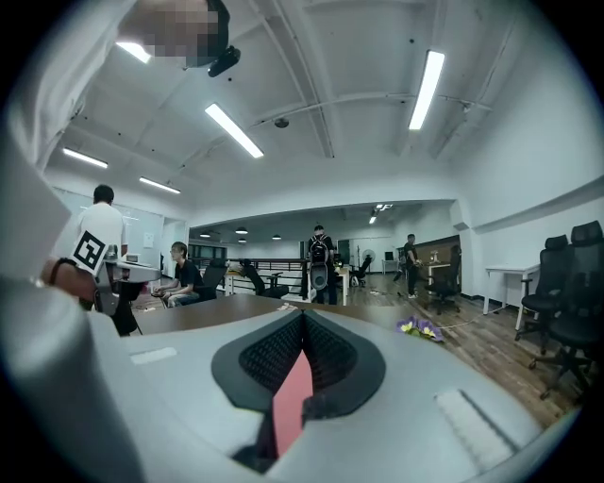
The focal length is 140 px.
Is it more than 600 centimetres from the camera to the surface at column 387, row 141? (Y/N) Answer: N
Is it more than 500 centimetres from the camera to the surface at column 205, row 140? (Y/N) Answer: N
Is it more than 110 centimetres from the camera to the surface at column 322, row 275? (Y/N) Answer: Y
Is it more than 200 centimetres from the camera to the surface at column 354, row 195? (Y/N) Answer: Y
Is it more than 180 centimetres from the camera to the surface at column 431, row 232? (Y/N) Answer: Y
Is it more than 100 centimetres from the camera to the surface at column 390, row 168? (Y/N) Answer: Y
